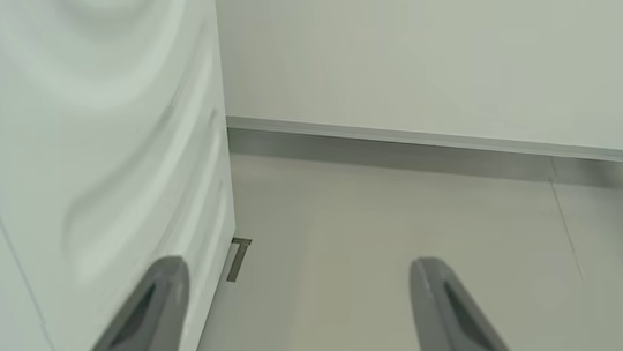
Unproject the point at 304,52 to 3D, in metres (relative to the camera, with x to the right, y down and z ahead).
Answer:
(-0.012, -0.167, 0.809)

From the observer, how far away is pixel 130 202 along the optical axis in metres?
0.400

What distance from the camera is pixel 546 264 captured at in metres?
0.760

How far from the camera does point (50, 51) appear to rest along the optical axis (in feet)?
0.950

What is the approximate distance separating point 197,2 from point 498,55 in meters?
0.423

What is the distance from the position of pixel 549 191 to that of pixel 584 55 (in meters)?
0.221

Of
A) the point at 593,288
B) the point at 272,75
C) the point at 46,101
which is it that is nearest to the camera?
the point at 46,101

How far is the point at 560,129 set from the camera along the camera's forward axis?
83.0 centimetres

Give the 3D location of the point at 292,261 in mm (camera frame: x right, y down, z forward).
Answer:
(-26, 115, 754)

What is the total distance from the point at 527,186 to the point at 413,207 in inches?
7.76

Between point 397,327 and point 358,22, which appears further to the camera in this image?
point 358,22

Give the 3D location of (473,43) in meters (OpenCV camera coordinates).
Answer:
(0.210, -0.170, 0.782)

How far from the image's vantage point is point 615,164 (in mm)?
973

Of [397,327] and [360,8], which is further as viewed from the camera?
[360,8]

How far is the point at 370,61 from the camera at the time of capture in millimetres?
807

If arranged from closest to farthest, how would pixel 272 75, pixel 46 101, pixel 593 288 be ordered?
pixel 46 101, pixel 593 288, pixel 272 75

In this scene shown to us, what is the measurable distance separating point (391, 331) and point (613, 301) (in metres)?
0.288

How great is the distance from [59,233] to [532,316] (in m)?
0.574

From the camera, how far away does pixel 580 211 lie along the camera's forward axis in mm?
861

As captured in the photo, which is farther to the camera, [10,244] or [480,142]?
[480,142]

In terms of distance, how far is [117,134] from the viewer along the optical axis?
0.374 metres

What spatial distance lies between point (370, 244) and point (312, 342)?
0.200 metres

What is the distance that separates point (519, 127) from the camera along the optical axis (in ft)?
2.745
